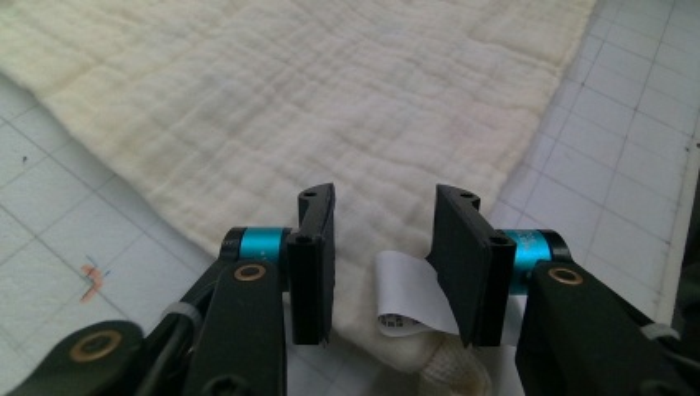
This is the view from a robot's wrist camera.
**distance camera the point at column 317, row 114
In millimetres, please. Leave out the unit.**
141

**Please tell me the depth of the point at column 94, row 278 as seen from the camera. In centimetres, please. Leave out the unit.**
10

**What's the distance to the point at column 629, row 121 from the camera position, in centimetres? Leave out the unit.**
15

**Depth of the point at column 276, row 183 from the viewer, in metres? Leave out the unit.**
0.12

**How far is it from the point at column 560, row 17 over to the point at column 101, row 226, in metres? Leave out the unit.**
0.23

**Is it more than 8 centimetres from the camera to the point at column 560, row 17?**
Yes

